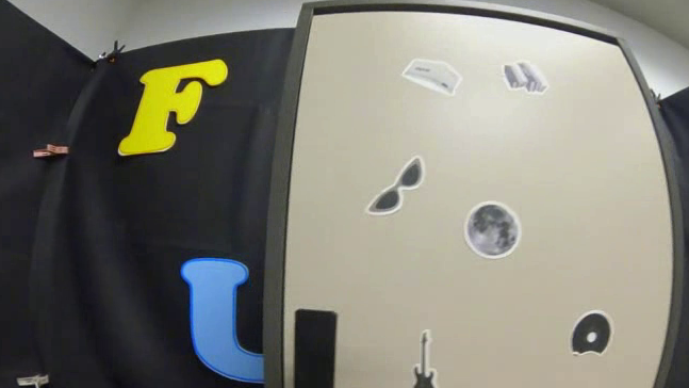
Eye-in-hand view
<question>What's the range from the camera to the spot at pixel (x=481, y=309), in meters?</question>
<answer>0.226</answer>
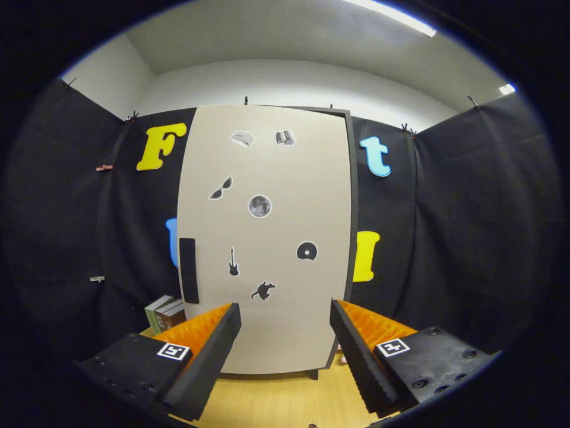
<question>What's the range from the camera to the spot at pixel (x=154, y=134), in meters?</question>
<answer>0.743</answer>
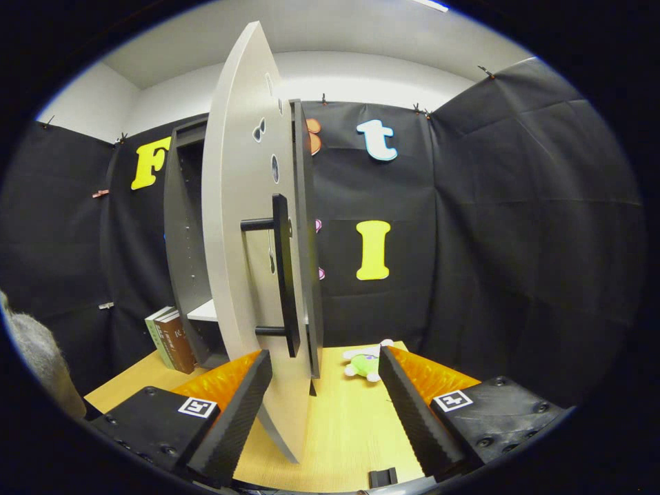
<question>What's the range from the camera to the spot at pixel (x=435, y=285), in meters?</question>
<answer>0.951</answer>
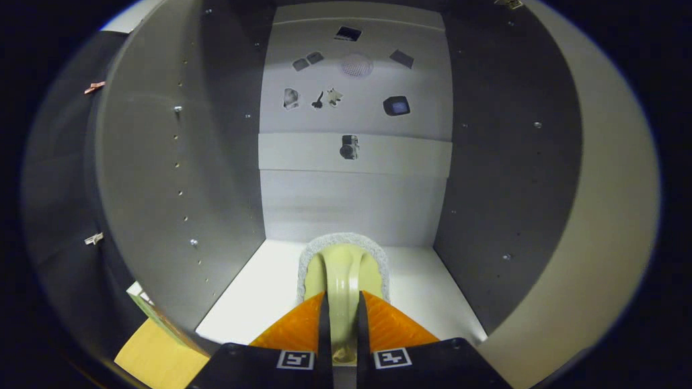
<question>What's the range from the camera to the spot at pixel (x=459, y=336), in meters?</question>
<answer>0.173</answer>
